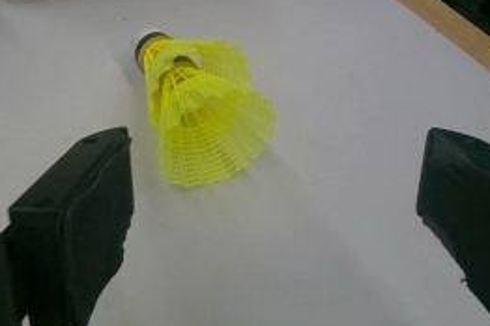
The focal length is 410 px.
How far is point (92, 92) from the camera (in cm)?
24.7
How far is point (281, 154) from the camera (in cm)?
25.0
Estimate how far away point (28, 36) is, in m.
0.263
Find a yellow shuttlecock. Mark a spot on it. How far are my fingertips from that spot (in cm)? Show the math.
Where the fingertips would meet: at (272, 156), depth ≈ 11.2 cm
Yellow shuttlecock: at (212, 118), depth ≈ 24.0 cm
Forward = object depth − fingertip depth = 24.0 − 11.2 = 12.8 cm
Right of the fingertips ≈ -2.5 cm
Down from the fingertips ≈ -1.3 cm
Straight-line distance = √(forward² + right² + down²) = √(12.8² + (-2.5)² + (-1.3)²) = 13.1 cm
